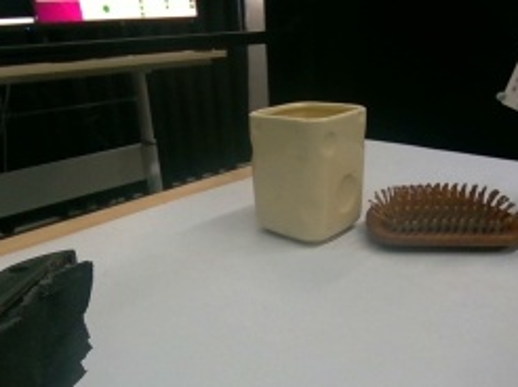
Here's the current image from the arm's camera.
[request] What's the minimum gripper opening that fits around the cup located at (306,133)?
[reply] 3.8 in.
